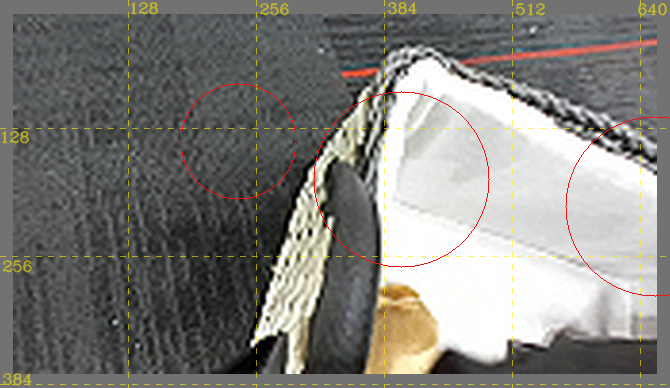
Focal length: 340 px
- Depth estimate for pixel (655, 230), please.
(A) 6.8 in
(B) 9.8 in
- B
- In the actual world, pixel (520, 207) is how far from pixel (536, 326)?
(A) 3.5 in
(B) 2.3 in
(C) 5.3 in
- C
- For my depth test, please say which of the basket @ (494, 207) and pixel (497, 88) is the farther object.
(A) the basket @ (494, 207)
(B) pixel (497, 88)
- A
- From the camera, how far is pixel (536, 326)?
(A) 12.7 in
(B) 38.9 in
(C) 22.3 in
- A
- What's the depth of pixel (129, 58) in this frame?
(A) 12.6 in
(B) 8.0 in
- A
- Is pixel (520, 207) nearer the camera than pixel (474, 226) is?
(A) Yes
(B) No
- A
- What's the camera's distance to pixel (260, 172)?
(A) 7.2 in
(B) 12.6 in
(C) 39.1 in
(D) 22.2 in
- B
